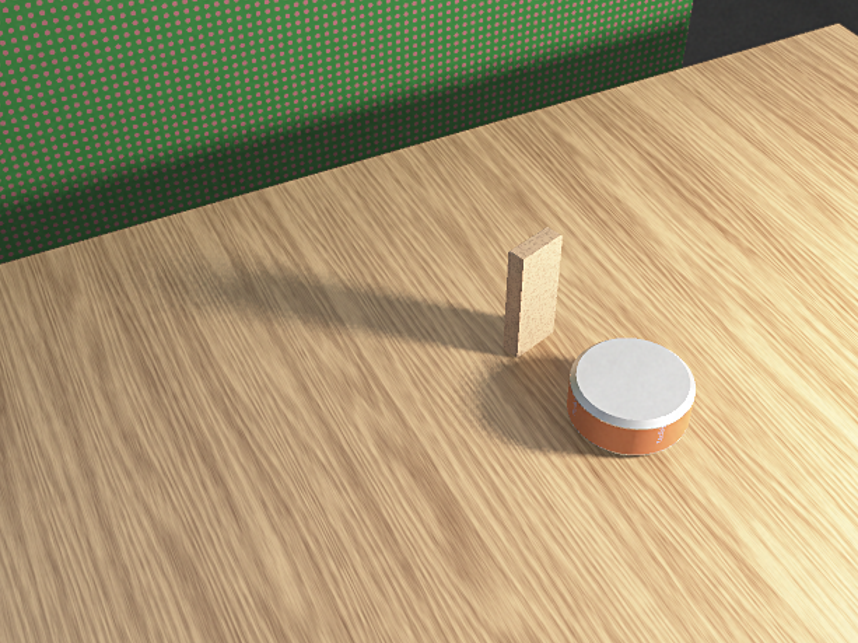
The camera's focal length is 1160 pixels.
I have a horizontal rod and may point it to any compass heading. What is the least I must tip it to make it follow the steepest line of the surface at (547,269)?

90 deg

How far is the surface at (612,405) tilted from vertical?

90 deg

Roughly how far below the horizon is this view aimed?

44 deg

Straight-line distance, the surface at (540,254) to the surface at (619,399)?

11.3cm

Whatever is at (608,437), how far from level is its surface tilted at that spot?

90 deg

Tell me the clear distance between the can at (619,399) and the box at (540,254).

4.7cm

